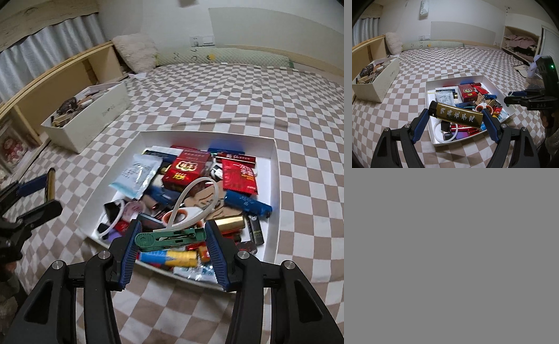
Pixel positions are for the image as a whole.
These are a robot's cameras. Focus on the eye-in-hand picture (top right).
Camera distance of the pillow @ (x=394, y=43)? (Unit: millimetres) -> Somewhere near 592 mm.
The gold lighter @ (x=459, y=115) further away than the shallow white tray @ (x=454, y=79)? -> Nope
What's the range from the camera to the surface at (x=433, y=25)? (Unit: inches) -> The camera is 32.9 in from the surface at (x=433, y=25).
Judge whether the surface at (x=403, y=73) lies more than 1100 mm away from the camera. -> Nope
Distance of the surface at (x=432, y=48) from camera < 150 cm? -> Yep
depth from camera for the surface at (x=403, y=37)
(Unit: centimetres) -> Its depth is about 79.3 cm.
